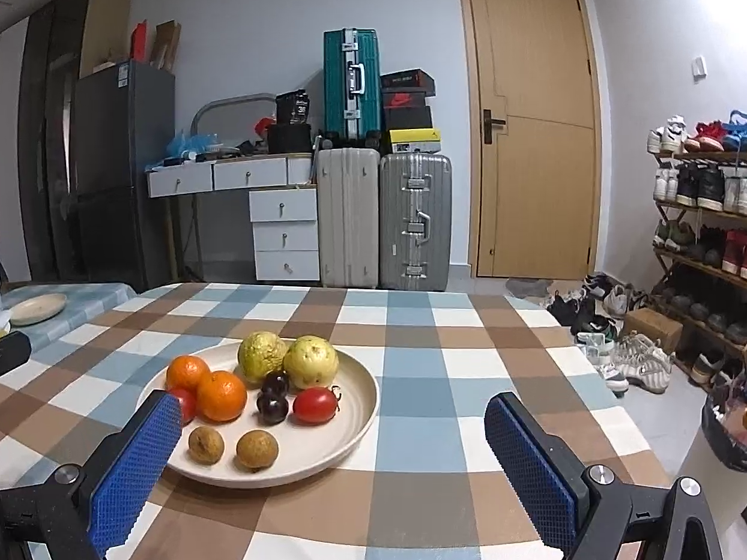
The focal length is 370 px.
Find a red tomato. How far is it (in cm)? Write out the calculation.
Position in the image: (314, 406)
Endpoints: (293, 402), (338, 408)
Apparent size = √((338 − 293)² + (408 − 402)²) = 45 px
True size ≈ 3.4 cm
Distance from the camera = focal length × true size / apparent size = 370 × 3.4 / 45 = 28.0 cm
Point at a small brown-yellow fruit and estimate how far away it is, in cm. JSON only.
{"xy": [257, 449], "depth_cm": 21.9}
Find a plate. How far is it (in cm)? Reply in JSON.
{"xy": [311, 449], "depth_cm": 24.5}
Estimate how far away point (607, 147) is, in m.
1.799
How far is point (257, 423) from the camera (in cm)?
27.4
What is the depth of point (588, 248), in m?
2.064
